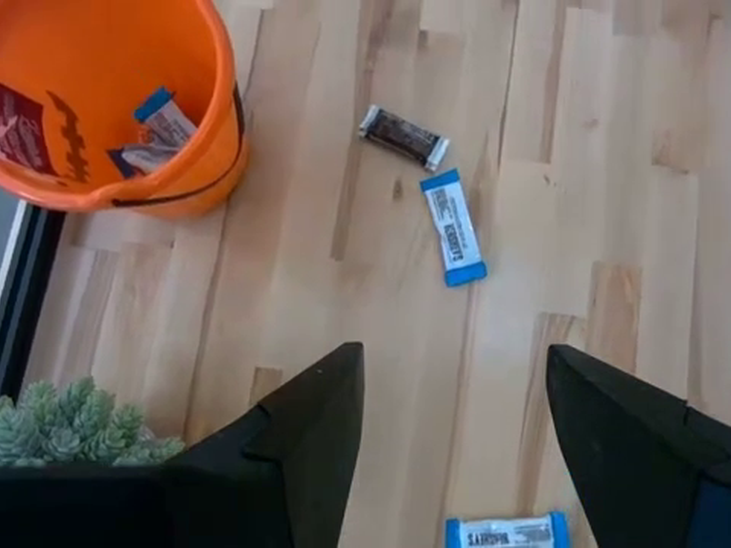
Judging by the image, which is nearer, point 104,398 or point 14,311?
point 104,398

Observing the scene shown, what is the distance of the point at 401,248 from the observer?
16.47 inches

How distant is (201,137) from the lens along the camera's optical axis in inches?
11.91

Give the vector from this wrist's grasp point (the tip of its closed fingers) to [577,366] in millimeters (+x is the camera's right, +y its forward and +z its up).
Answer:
(19, -19, 3)

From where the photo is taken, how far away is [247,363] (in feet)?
1.357

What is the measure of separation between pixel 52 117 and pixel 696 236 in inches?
20.45

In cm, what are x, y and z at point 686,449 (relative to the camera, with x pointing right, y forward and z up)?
(4.1, 5.8, -2.2)

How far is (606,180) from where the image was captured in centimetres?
41.3

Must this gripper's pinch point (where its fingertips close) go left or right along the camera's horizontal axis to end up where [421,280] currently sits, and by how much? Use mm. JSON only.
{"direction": "right", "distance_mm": 27}

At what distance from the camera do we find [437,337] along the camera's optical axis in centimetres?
40.4

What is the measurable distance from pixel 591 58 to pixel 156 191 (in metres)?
0.383

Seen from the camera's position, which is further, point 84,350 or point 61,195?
point 84,350

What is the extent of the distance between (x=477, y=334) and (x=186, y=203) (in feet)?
0.809

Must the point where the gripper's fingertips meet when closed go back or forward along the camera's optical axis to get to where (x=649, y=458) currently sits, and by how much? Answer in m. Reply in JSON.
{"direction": "back", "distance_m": 0.043}

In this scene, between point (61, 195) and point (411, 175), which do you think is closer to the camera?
point (61, 195)

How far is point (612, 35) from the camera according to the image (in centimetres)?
43.5

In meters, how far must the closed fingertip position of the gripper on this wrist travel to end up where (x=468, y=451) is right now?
0.311

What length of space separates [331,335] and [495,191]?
0.613 ft

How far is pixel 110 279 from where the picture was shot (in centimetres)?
43.5

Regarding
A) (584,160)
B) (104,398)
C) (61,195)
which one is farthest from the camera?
(584,160)

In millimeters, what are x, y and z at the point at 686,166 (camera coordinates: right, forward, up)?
(283, 409, 95)

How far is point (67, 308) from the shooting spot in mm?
434

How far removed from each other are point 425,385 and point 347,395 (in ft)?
1.063

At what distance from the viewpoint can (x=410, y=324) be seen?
1.336 feet

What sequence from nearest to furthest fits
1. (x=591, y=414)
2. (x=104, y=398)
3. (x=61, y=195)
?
(x=591, y=414) → (x=61, y=195) → (x=104, y=398)

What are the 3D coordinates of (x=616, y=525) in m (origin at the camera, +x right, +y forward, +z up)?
(0.041, 0.076, -0.041)

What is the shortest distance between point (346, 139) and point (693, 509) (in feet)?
1.355
